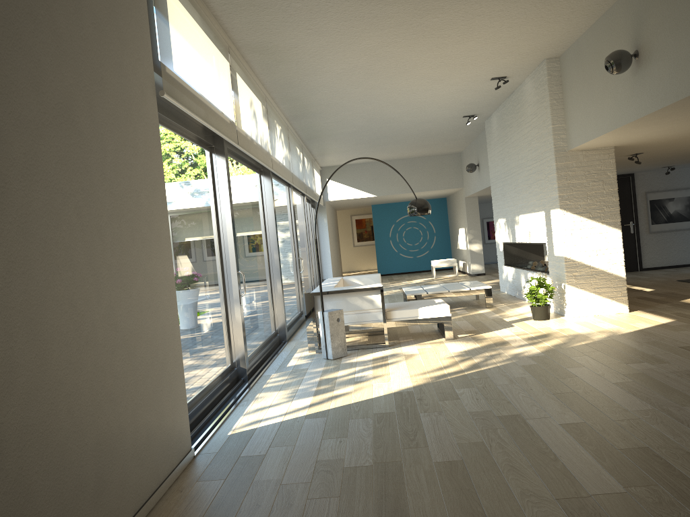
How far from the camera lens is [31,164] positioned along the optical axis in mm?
2041

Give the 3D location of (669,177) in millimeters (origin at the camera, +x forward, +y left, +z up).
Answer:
(11815, -6416, 1453)

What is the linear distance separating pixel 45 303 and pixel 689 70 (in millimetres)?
4396

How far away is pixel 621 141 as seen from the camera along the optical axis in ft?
21.7

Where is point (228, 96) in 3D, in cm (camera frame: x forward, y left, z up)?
(512, 100, 132)

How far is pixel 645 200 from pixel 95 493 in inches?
471

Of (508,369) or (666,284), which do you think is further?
(666,284)

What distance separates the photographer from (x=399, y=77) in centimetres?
716

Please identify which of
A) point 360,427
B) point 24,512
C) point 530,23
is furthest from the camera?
point 530,23

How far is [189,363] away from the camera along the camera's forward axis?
418 centimetres

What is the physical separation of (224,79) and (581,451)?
12.7 feet

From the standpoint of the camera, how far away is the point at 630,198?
1188 cm

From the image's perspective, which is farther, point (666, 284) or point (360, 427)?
point (666, 284)

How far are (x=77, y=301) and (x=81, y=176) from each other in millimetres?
509

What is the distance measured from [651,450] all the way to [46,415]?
2649mm

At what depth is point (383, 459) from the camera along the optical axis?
3.09 m

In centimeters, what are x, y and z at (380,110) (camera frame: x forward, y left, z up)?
(894, -53, 210)

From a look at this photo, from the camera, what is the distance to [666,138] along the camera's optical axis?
263 inches

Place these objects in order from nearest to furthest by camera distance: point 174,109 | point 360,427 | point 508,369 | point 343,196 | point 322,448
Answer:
1. point 322,448
2. point 360,427
3. point 174,109
4. point 508,369
5. point 343,196

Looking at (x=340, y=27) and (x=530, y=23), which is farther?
(x=530, y=23)

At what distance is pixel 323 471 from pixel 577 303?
4930mm

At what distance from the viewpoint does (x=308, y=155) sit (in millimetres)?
12037

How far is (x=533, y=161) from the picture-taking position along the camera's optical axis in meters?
7.86
